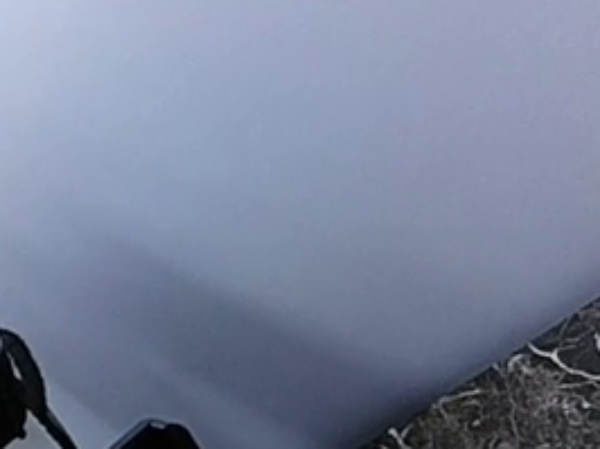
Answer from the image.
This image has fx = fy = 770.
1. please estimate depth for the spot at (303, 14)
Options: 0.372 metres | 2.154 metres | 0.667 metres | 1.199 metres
0.667 metres
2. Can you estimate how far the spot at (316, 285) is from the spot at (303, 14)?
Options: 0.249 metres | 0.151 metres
0.249 metres
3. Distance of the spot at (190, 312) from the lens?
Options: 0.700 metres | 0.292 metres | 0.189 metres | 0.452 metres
0.700 metres
